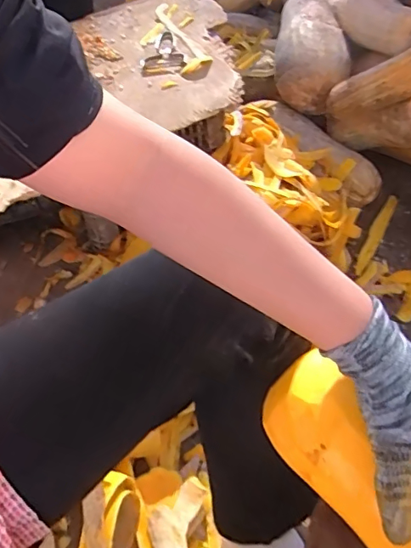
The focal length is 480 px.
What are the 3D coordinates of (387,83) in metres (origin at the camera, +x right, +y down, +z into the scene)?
(0.344, -0.362, 0.869)

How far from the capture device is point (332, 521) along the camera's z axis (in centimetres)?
43.3

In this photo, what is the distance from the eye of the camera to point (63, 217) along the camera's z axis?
1.063 metres

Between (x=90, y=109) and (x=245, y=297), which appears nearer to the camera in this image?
(x=90, y=109)

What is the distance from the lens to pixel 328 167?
3.222 feet

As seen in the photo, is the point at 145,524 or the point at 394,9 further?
the point at 394,9

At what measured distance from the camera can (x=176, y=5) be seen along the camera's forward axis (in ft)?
3.458

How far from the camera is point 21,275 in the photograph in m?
1.019

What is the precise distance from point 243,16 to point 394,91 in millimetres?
712

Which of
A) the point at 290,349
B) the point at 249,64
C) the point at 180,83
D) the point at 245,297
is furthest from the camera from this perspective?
the point at 249,64

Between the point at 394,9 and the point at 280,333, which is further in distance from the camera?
the point at 394,9

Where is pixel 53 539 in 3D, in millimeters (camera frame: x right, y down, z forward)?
(-212, 362, 719)

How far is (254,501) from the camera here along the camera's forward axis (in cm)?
54.3

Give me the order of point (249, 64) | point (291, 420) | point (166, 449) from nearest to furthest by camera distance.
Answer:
point (291, 420), point (166, 449), point (249, 64)

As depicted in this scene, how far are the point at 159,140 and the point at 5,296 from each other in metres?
0.789

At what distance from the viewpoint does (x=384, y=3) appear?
3.079 feet

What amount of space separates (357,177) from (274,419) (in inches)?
26.79

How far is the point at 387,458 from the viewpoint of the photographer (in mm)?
342

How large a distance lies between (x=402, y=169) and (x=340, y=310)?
85.0cm

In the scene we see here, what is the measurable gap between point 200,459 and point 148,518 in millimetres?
117

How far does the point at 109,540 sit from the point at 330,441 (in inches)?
15.63

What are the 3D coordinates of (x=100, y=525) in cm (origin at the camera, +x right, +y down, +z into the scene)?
(-13.2, 30.8, 64.6)

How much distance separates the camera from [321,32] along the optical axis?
3.245 feet
